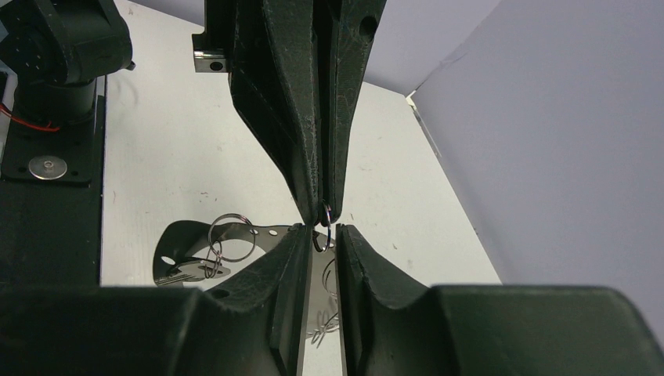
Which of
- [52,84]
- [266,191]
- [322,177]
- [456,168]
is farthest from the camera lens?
[456,168]

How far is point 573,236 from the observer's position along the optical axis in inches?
25.25

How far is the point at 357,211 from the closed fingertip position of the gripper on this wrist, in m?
0.428

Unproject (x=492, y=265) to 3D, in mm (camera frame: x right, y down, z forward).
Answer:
(350, 167, 727)

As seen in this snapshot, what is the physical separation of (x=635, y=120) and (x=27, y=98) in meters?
0.863

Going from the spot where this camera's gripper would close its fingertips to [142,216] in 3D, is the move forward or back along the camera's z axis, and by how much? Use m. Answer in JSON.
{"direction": "forward", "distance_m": 0.221}

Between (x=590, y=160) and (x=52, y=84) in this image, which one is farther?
(x=590, y=160)

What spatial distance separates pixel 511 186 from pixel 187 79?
679mm

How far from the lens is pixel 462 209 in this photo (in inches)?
30.84

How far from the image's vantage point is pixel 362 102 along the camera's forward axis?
0.801 meters

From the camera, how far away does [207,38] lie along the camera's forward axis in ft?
0.523

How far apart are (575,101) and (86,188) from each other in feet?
2.643

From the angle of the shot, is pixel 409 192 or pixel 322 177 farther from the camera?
pixel 409 192

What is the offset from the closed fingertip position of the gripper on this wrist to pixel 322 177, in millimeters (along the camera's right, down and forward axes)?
(0, -22, -9)

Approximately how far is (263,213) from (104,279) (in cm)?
19.7

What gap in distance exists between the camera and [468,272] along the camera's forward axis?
0.657 meters

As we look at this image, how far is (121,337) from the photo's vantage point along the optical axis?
3.0 centimetres

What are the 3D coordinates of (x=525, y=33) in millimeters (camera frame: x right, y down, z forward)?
(428, -336, 733)

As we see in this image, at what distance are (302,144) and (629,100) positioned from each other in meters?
0.709

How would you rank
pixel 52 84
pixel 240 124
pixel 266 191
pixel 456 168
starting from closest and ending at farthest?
1. pixel 52 84
2. pixel 266 191
3. pixel 240 124
4. pixel 456 168

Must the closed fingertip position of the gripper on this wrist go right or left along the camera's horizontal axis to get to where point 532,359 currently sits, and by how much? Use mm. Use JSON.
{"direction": "right", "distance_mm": 21}

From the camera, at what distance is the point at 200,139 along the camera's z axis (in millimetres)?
474

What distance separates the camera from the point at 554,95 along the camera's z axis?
68.0 centimetres

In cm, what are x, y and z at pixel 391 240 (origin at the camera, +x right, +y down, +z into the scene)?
(10.5, 9.1, 58.1)

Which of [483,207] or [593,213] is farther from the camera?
[483,207]

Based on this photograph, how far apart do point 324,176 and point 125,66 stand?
308 millimetres

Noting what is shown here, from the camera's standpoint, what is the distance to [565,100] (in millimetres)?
664
